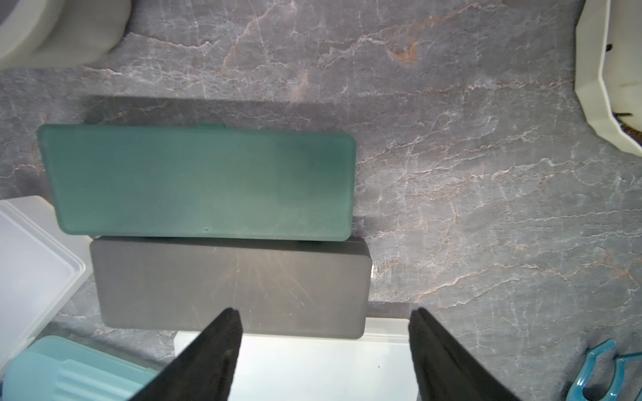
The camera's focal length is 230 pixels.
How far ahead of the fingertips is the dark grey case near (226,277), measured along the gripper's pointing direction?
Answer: 5.3 cm
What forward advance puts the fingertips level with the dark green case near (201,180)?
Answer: 6.6 cm
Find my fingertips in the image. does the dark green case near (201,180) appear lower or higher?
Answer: higher
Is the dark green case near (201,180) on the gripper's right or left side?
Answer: left
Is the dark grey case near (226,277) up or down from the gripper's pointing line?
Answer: down
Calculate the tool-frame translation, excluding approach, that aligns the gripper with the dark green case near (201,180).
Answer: left 7.5 cm and up 3.3 cm
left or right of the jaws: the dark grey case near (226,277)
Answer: left
